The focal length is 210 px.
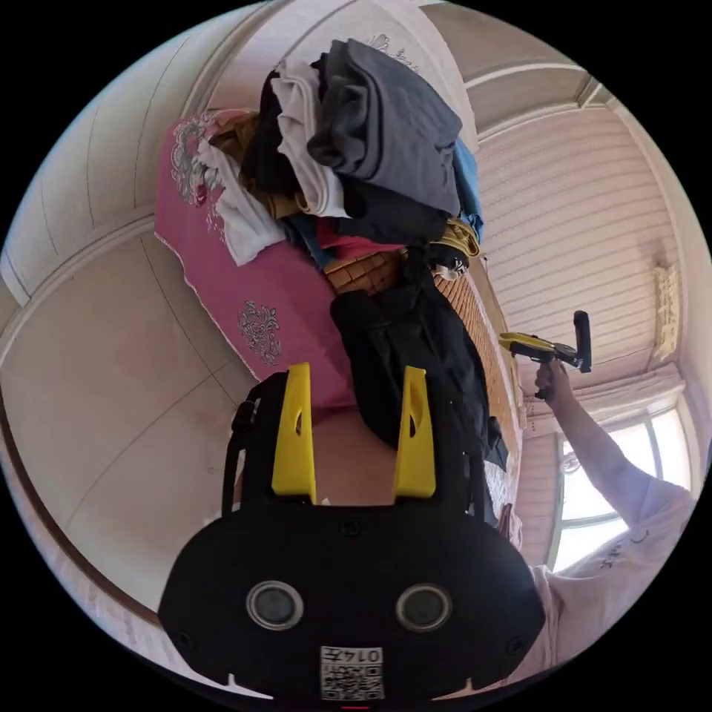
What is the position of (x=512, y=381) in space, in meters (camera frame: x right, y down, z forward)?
(1.319, 0.150, 1.513)

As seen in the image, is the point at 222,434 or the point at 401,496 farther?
the point at 222,434

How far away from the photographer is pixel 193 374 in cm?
57.9

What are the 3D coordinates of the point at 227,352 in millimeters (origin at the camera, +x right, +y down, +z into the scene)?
(-482, -42, 679)

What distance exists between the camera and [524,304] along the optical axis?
1.820 metres

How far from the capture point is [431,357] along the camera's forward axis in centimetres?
34.8

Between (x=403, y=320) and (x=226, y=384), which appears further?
(x=226, y=384)

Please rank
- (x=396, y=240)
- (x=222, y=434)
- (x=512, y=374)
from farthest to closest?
(x=512, y=374) → (x=222, y=434) → (x=396, y=240)

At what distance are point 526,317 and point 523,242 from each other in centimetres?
83.2

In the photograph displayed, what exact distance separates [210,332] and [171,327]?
14.7cm

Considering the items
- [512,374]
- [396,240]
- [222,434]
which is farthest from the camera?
[512,374]

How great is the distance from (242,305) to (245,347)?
0.398ft

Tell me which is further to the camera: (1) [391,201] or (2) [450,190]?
(2) [450,190]

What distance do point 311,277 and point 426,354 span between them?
0.708 feet

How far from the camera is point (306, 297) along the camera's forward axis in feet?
0.946

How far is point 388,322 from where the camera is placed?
0.965 feet

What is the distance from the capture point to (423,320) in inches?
15.40

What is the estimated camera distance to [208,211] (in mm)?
256

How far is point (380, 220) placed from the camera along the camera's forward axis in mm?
180

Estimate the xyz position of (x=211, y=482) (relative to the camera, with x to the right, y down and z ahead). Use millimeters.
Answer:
(-495, 398, 533)

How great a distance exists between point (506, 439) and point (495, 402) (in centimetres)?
38.2

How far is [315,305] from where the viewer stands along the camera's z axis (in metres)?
0.293

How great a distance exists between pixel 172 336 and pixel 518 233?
2.671 metres
